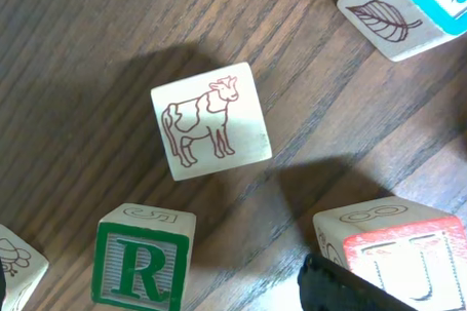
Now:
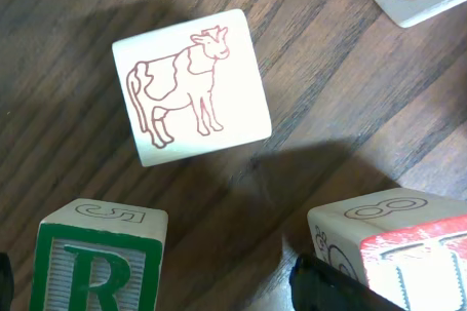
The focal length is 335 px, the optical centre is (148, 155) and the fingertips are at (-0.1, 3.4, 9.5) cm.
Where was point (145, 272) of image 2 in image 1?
[177, 260]
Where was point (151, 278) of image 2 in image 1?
[181, 264]
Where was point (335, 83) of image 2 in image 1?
[335, 109]
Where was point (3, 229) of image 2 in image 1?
[67, 226]
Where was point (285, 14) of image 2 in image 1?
[292, 53]
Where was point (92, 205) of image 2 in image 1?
[136, 209]
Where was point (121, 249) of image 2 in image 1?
[158, 242]
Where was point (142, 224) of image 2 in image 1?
[174, 223]
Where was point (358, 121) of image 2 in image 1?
[356, 140]
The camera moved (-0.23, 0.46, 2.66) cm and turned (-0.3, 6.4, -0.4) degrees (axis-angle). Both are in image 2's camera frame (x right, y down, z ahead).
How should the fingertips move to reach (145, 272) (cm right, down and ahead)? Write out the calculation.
Match in image 1: (177, 260)
Lens distortion: small
Without the rotation = (177, 260) rotated by (0.3, -6.4, 0.4) degrees = (139, 258)
Disparity in y = 258 − 272 = -14 px
Pixels from centre = 258 − 155 = 103 px
Depth = (focal length × move down − pixels from centre × move ahead) / disparity = (335 × 0.46 − 103 × 2.66) / (-14) = (154.1 − 273.98) / (-14) = -119.88 / (-14) = 8.6 cm
Right of the camera = (x − centre x) × depth / focal length = (145 − 148) × 8.6 / 335 = -0.1 cm
Down from the camera = (y − centre y) × depth / focal length = (272 − 155) × 8.6 / 335 = 3.0 cm
From the fingertips = (right, down, depth) − fingertips = (-0.1, 3.0, 8.6) − (-0.1, 3.4, 9.5) = (0.0, -0.4, -0.9) cm
Between the fingers? yes
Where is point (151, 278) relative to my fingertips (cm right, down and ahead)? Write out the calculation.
Match in image 1: (181, 264)
Lens distortion: small
Without the rotation = (181, 264) rotated by (0.3, -6.4, 0.4) degrees = (143, 262)
Disparity in y = 262 − 278 = -16 px
Pixels from centre = 262 − 155 = 107 px
Depth = (focal length × move down − pixels from centre × move ahead) / disparity = (335 × 0.46 − 107 × 2.66) / (-16) = (154.1 − 284.62) / (-16) = -130.52 / (-16) = 8.2 cm
Right of the camera = (x − centre x) × depth / focal length = (151 − 148) × 8.2 / 335 = 0.1 cm
Down from the camera = (y − centre y) × depth / focal length = (278 − 155) × 8.2 / 335 = 3.0 cm
From the fingertips = (right, down, depth) − fingertips = (0.1, 3.0, 8.2) − (-0.1, 3.4, 9.5) = (0.2, -0.4, -1.3) cm
Between the fingers? yes
